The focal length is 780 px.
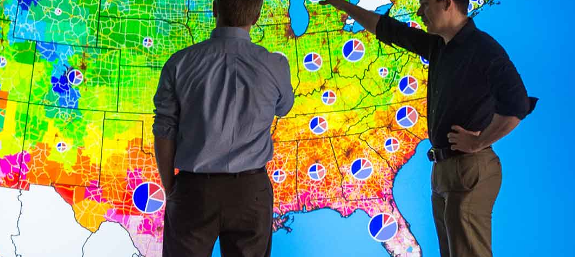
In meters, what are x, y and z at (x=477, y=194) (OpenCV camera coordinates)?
(0.64, 0.23, 2.79)

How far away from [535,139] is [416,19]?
2.77ft

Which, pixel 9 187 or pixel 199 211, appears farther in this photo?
pixel 9 187

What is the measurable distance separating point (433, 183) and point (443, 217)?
5.1 inches

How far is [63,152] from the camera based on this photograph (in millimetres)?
3609

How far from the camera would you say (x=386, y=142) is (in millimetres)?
3894

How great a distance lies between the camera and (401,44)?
3.13m

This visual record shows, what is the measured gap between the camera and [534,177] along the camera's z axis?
160 inches

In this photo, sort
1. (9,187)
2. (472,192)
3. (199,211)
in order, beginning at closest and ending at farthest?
(199,211) → (472,192) → (9,187)

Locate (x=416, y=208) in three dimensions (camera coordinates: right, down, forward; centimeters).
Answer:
(62, 39, 393)

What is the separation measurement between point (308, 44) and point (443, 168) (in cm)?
117

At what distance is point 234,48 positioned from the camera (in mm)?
2365

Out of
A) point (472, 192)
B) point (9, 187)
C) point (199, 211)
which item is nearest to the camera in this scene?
point (199, 211)

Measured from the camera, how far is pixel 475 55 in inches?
109

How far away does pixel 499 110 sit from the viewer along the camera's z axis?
2.76m

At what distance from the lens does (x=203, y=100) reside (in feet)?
7.64

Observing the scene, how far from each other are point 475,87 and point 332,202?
4.11ft

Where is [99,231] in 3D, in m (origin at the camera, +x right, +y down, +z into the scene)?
(-0.90, 0.50, 3.66)

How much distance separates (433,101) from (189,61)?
1.02 meters

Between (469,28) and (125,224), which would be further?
(125,224)

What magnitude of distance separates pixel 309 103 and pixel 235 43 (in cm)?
147

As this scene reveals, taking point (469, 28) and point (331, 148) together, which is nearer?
point (469, 28)

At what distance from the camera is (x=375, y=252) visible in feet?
12.8
